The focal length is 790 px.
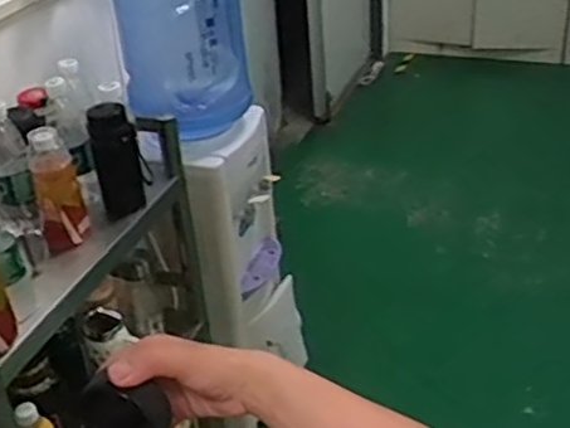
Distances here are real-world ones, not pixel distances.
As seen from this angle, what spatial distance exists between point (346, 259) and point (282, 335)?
36.4 cm

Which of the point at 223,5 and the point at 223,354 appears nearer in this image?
the point at 223,354

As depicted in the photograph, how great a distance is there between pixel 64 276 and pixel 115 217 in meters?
0.162

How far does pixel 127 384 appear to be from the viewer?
0.504 m

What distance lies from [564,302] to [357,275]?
1.646ft

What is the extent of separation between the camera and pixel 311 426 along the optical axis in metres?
0.537

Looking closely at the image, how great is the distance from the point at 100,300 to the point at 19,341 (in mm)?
429

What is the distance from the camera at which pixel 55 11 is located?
143.0cm

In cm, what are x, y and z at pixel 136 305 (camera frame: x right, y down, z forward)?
(-27.6, 17.0, 147.2)

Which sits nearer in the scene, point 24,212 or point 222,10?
point 24,212

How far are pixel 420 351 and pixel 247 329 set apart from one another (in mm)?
497

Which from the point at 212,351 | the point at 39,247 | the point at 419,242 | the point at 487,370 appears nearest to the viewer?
the point at 212,351

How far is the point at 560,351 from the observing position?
1.734 metres

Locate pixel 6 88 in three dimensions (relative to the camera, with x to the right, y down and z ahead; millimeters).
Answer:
(-461, -208, 1314)

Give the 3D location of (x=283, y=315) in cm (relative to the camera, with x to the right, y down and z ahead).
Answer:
(-0.3, 23.0, 179.5)

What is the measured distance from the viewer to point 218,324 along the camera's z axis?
5.117 ft

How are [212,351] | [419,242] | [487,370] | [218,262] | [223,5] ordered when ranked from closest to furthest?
[212,351]
[223,5]
[218,262]
[487,370]
[419,242]

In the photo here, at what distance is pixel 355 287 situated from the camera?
2.025 meters

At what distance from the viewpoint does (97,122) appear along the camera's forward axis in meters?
1.246

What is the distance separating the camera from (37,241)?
1159mm

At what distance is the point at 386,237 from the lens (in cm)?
201.2

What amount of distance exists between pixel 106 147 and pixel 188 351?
2.554ft

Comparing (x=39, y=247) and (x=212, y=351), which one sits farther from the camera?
(x=39, y=247)
